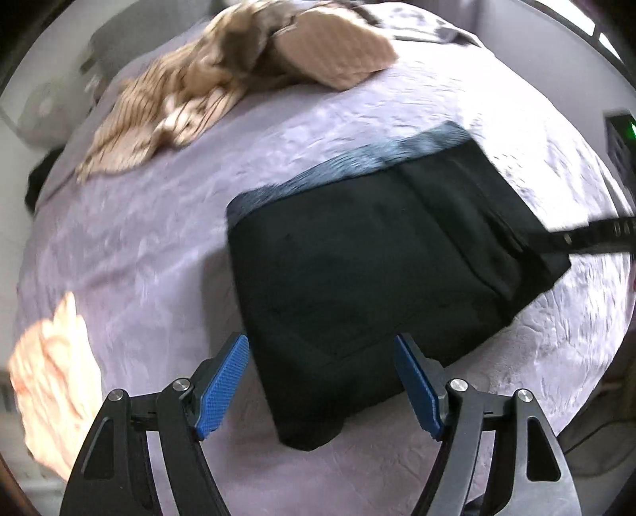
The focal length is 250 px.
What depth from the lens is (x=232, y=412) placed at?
18.1cm

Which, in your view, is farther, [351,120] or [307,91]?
[307,91]

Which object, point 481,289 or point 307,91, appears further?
point 307,91

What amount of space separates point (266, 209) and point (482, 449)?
28.6cm

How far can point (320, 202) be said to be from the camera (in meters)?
0.18

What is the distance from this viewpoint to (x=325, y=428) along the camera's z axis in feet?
0.44

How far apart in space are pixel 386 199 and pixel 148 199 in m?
0.32

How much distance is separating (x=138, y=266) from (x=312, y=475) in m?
0.30

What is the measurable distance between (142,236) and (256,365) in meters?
0.24

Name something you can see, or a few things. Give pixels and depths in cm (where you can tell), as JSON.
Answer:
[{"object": "orange-cream cloth", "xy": [52, 381]}, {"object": "black pants", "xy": [378, 270], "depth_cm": 16.2}, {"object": "lilac bed cover", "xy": [158, 246], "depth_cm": 25.0}]

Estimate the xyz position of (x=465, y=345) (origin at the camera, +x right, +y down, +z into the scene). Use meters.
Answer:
(0.094, 0.049, 0.133)

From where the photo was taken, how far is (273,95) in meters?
0.34

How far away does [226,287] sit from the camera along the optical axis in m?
0.22

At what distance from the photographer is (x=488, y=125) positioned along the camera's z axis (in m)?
0.26

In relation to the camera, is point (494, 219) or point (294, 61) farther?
point (294, 61)

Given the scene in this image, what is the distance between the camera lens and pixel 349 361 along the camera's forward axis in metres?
0.14

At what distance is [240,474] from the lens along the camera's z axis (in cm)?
15.8

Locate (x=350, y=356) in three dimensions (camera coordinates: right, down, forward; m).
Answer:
(0.019, 0.053, 0.145)
